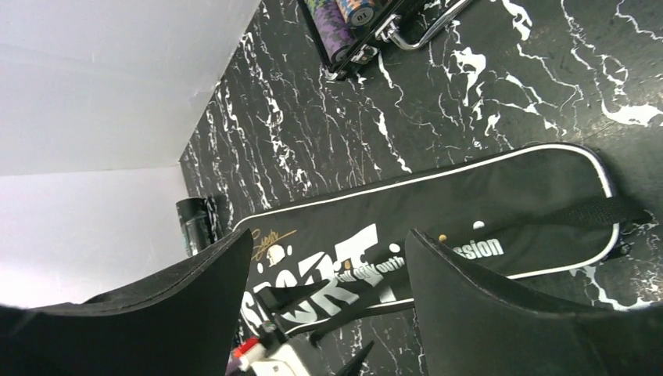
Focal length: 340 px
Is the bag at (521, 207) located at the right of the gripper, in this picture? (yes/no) yes
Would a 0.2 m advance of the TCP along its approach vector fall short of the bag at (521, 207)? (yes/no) no
